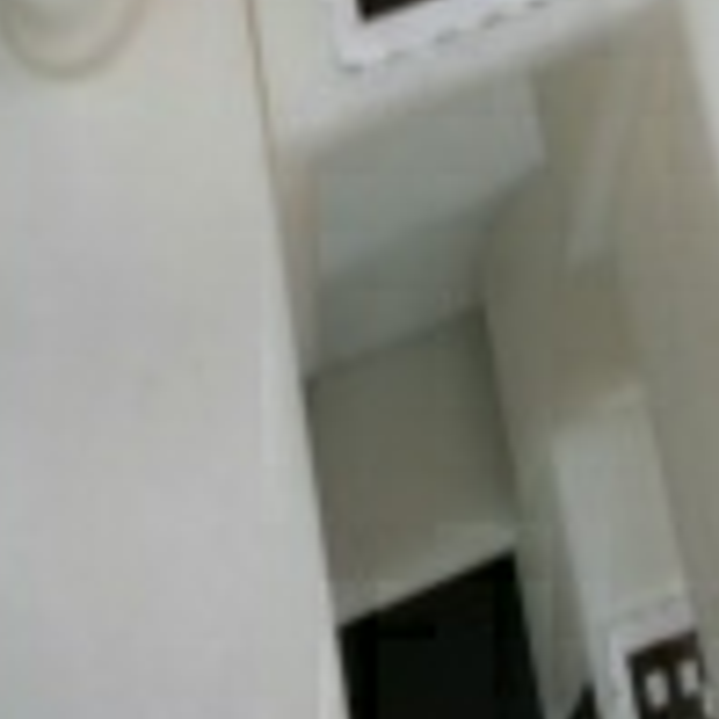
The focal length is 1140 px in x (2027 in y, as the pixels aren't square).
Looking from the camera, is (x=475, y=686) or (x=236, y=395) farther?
(x=475, y=686)

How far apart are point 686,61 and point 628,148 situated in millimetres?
19

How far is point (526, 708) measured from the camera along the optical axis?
22.1 centimetres

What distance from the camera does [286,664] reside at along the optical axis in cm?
11.2

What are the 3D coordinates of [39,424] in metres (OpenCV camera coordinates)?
(-0.032, 0.004, 0.116)

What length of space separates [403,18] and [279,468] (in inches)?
1.34

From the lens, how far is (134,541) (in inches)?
4.48

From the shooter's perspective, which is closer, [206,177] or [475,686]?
[206,177]

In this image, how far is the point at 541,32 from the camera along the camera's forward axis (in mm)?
130

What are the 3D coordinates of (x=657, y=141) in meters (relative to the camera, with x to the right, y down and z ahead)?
(0.037, -0.015, 0.140)

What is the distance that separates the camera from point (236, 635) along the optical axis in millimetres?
112

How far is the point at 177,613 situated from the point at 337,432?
103 millimetres

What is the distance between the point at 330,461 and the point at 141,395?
0.326 ft

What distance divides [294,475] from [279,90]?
0.026 metres

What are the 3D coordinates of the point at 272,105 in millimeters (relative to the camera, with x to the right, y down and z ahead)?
(-10, -16, 127)

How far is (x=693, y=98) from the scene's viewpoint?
0.426ft

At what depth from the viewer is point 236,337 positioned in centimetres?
11.8

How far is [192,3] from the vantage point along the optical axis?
12.6 cm

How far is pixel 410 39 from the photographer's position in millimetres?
129

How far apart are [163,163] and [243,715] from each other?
0.034 metres
